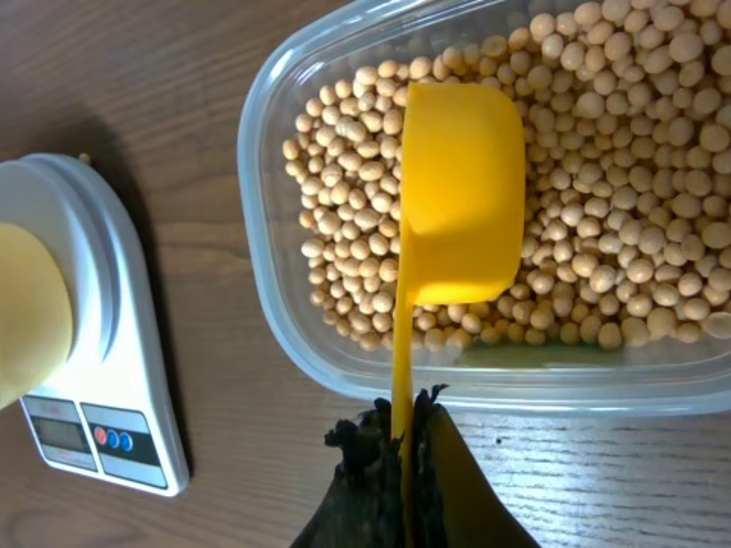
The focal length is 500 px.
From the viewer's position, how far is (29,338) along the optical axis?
26.4cm

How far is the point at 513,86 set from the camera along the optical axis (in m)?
0.143

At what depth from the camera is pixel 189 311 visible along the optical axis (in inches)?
11.80

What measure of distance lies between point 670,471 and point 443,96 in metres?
0.163

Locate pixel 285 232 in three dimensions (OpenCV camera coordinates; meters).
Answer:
(-0.027, -0.014, 0.171)

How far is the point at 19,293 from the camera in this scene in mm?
260

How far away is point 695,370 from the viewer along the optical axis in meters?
0.113

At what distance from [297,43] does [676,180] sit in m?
0.112

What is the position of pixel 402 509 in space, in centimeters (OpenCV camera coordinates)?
(0.5, 3.1, 6.5)

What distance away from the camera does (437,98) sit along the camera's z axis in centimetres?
12.6

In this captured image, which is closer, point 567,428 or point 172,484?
point 567,428

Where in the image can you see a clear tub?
(274, 305)

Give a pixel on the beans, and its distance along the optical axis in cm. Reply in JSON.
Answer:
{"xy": [625, 168], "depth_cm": 13.2}

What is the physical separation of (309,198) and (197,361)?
174 millimetres

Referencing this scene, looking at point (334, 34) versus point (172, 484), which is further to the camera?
point (172, 484)

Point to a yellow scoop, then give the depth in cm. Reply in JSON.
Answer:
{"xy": [460, 192], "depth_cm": 12.3}

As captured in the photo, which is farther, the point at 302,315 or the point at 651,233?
the point at 302,315

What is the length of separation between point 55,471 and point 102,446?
0.375 ft

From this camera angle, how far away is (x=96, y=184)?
11.67 inches

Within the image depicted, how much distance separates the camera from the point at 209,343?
0.971 feet
